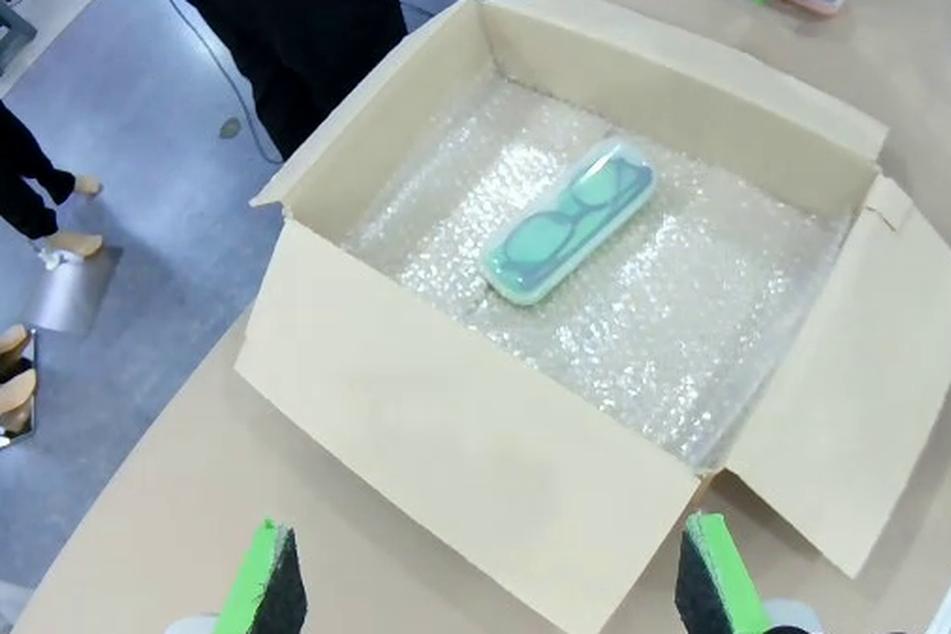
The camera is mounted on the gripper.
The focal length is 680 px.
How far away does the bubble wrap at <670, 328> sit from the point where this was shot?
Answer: 49 centimeters
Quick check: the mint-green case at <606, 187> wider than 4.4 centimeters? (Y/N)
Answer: Y
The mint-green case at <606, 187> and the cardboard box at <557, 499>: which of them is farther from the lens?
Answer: The mint-green case
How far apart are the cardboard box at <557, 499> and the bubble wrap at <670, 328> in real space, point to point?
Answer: 17 centimeters
